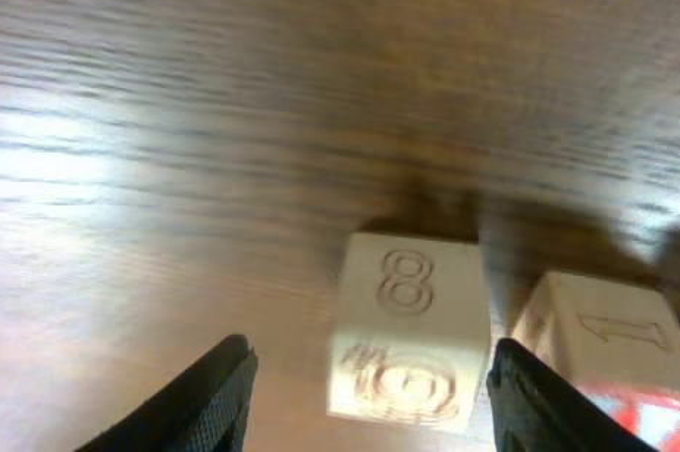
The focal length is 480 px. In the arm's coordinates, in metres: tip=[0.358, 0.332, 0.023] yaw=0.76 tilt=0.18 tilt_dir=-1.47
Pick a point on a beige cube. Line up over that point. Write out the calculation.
Beige cube: at (409, 327)
Spot straight below the gripper: (367, 361)
Gap right in the image: about 0.008 m
Gap up in the image: about 0.009 m
Image right, in the arm's axes = (cos(yaw), sin(yaw)) = (cos(0.76), sin(0.76)) = (0.725, 0.689)
Image up, in the arm's axes = (-sin(yaw), cos(yaw)) = (-0.689, 0.725)
Move = gap right * image right + gap up * image up = 0.008 * (0.725, 0.689) + 0.009 * (-0.689, 0.725) = (0.000, 0.012) m
Target = tip + move = (0.358, 0.332) + (0.000, 0.012) = (0.358, 0.344) m
Distance to move = sqrt(0.000^2 + 0.012^2) = 0.012 m
Lined up to begin with (within 0.02 m)? 0.012 < 0.02, so yes
